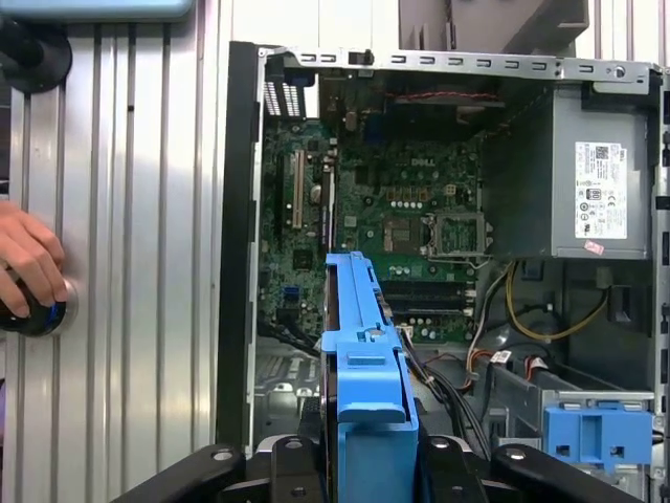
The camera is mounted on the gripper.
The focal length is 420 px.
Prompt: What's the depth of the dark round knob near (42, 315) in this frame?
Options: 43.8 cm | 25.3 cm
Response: 43.8 cm

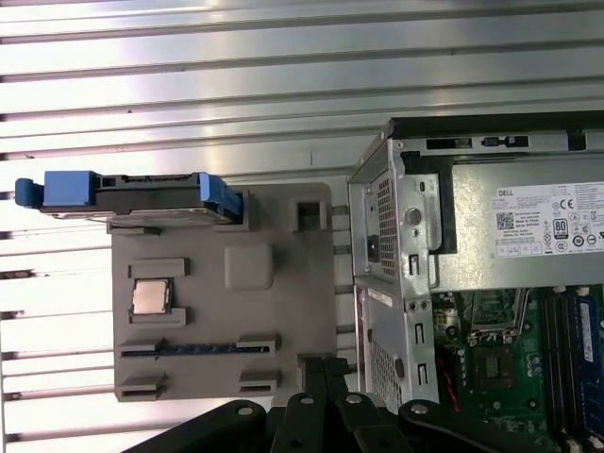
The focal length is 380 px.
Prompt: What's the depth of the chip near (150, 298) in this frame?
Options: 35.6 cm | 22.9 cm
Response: 35.6 cm

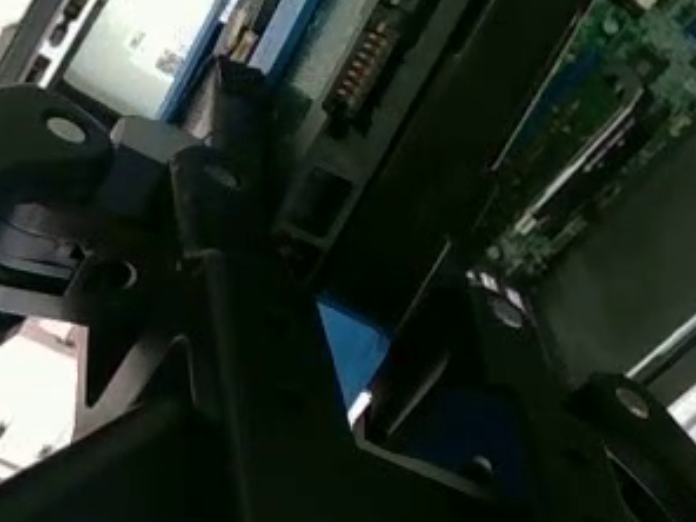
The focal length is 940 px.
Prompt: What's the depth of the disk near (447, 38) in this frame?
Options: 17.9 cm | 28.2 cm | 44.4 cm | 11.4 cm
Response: 11.4 cm

